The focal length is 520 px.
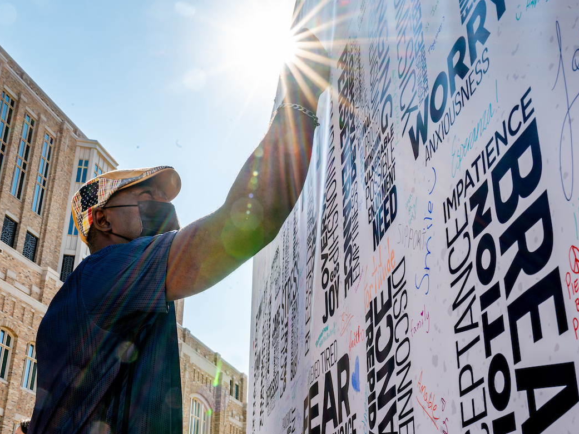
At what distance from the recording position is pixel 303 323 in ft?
5.98

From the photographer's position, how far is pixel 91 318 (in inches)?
48.3

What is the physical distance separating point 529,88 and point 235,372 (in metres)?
28.4

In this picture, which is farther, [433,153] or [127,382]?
[127,382]

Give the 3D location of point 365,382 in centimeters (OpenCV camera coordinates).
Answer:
(16, 36, 112)

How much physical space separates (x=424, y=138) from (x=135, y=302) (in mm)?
727

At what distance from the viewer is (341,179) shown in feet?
5.02

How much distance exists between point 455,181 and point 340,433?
76cm

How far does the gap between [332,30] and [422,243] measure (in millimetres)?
1091

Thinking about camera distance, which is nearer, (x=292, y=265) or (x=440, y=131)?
(x=440, y=131)

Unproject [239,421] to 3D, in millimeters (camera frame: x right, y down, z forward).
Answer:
(-2601, 10761, 27392)

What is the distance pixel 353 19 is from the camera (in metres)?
1.51

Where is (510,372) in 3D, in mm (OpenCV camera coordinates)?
(255, 180, 600)

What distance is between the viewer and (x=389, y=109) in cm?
112

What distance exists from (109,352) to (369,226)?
2.21 feet

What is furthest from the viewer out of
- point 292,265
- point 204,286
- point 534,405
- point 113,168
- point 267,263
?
point 113,168

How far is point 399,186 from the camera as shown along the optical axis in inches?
39.5

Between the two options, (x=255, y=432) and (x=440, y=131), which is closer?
(x=440, y=131)

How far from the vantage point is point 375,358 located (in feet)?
3.53

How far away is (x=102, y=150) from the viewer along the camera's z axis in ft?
72.3

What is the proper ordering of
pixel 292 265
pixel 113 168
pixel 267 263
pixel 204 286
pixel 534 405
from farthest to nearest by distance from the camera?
pixel 113 168, pixel 267 263, pixel 292 265, pixel 204 286, pixel 534 405

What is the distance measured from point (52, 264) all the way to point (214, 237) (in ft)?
63.1

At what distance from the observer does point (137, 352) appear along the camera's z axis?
126cm
